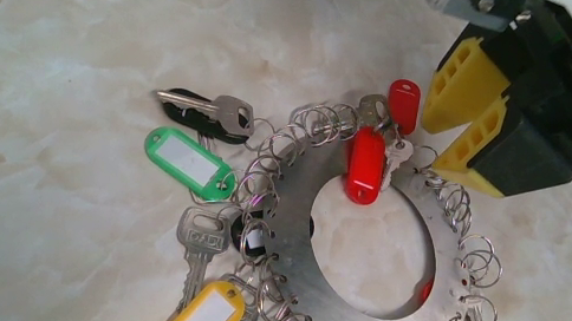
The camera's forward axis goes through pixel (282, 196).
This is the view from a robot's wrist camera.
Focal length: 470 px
Determine the vector, in m, from the camera's origin to the grey metal disc, with components along x forward, y left, z up.
=> (0.244, -0.014, -0.026)
Roughly where is the dark key relative to the camera, in m? Use x forward, y left, z up for the axes and give x, y, z.
=> (0.244, 0.045, 0.048)
